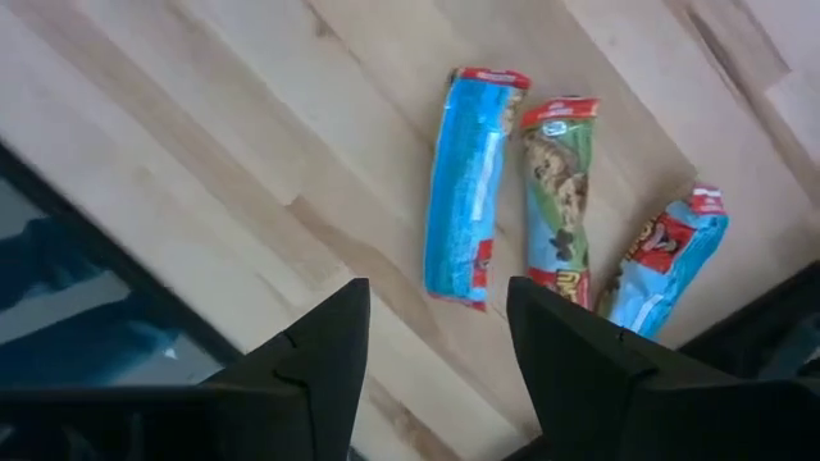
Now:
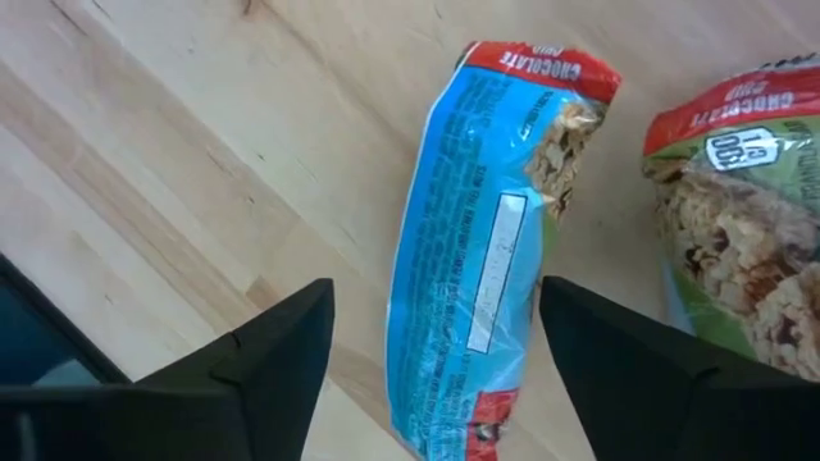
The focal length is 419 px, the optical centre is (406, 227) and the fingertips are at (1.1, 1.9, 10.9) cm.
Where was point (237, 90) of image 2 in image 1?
[306, 78]
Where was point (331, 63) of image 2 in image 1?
[370, 71]
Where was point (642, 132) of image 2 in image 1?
[519, 120]
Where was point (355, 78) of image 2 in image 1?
[383, 80]
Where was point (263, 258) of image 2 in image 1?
[305, 183]
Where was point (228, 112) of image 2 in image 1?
[297, 90]
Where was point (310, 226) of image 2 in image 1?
[344, 162]
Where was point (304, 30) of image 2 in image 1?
[356, 50]
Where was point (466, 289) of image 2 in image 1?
[473, 179]
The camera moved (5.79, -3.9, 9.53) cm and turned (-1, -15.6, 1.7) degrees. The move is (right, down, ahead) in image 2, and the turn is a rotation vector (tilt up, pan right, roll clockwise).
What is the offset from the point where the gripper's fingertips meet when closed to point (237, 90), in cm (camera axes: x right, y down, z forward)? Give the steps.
In image 1: (306, 78)
Lens distortion: small
Without the rotation = (306, 78) rotated by (1, 15.6, -1.7) degrees = (417, 75)
Disparity in x = 417 - 237 = 180 px
Pixels from centre = 417 - 406 = 11 px
Depth = (focal length · move right - pixels from centre · move ahead) / disparity = (419 · 5.79 - 11 · 9.53) / 180 = (2426.01 - 104.83) / 180 = 2321.18 / 180 = 12.9 cm
Right of the camera = (x - centre x) · depth / focal length = (237 - 406) · 12.9 / 419 = -5.2 cm
Down from the camera = (y - centre y) · depth / focal length = (90 - 227) · 12.9 / 419 = -4.2 cm
Offset = (right, down, depth) - fingertips = (-5.2, -4.2, 12.9) - (1.1, 1.9, 10.9) = (-6.3, -6.1, 2.0) cm
Would closing now pinch that exact spot? no
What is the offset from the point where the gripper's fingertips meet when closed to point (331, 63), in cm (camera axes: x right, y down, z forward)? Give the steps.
In image 1: (370, 71)
Lens distortion: small
Without the rotation = (370, 71) rotated by (1, 15.6, -1.7) degrees = (480, 60)
Disparity in x = 480 - 331 = 149 px
Pixels from centre = 480 - 406 = 74 px
Depth = (focal length · move right - pixels from centre · move ahead) / disparity = (419 · 5.79 - 74 · 9.53) / 149 = (2426.01 - 705.22) / 149 = 1720.79 / 149 = 11.5 cm
Right of the camera = (x - centre x) · depth / focal length = (331 - 406) · 11.5 / 419 = -2.1 cm
Down from the camera = (y - centre y) · depth / focal length = (63 - 227) · 11.5 / 419 = -4.5 cm
Offset = (right, down, depth) - fingertips = (-2.1, -4.5, 11.5) - (1.1, 1.9, 10.9) = (-3.2, -6.4, 0.6) cm
Would closing now pinch that exact spot? no
